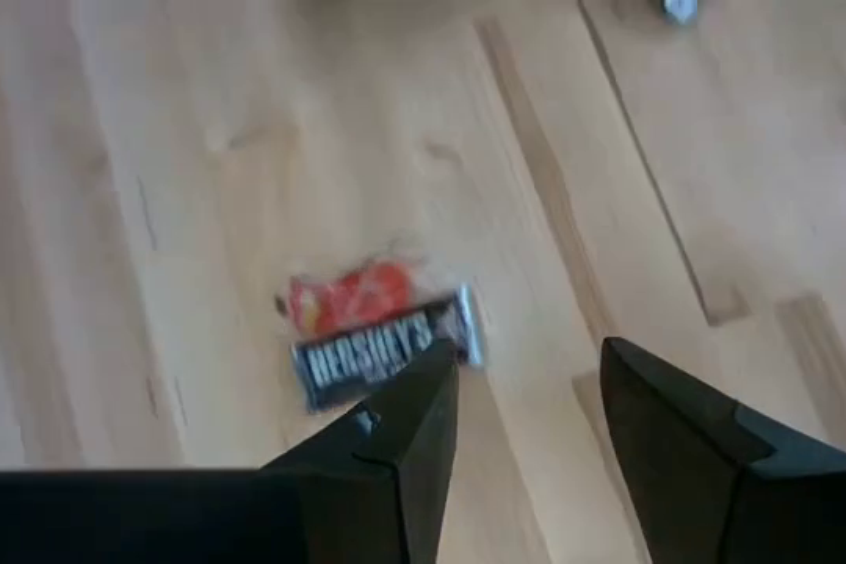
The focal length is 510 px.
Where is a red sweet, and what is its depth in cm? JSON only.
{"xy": [372, 290], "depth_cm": 20.5}
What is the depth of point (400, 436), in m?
0.065
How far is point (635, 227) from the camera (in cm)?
20.2
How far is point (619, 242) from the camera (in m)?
0.202
